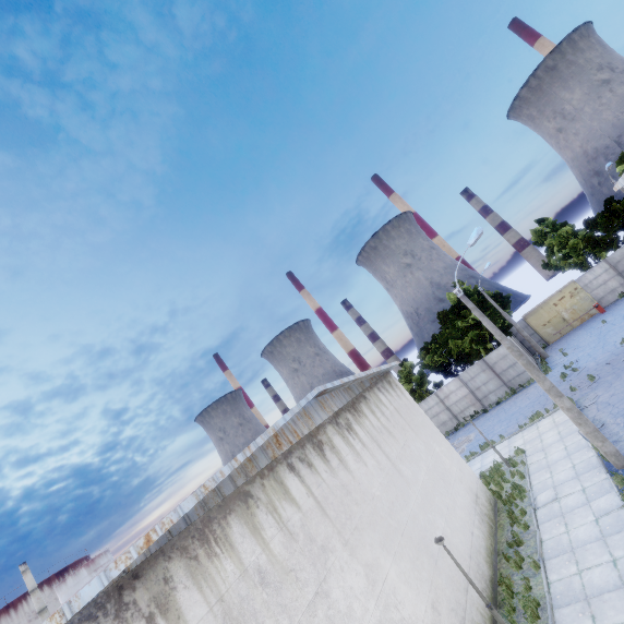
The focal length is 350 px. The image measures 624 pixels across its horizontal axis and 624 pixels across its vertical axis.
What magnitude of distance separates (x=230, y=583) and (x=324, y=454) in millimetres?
4682

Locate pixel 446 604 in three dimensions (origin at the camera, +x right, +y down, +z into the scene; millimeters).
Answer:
(3799, 8280, 9579)

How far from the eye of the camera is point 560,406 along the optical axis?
44.9 ft

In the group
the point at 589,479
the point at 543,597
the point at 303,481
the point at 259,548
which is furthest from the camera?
the point at 589,479

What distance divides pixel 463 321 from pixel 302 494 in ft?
98.5

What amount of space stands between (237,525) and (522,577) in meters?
10.7

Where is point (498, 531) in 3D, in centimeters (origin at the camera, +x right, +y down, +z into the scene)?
(791, 938, 1456)

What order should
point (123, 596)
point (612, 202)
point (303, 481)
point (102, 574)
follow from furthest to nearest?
point (612, 202), point (303, 481), point (123, 596), point (102, 574)

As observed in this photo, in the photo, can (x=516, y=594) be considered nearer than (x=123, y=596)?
No

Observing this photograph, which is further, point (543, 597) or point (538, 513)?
point (538, 513)

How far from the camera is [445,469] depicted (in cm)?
1526

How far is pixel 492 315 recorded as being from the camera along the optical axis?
36524mm

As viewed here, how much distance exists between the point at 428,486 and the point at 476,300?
28.9m

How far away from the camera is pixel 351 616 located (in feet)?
24.3

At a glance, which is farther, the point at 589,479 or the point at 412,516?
the point at 589,479

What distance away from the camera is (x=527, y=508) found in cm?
1458

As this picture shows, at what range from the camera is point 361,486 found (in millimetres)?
10641

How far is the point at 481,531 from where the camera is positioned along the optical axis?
1367 centimetres

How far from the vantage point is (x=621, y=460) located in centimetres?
1284

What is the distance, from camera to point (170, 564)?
19.1 feet

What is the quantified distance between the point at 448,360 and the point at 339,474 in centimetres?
3000

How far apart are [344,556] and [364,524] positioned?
1.42 m

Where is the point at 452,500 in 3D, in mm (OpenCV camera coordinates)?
(5639, 7605, 13811)
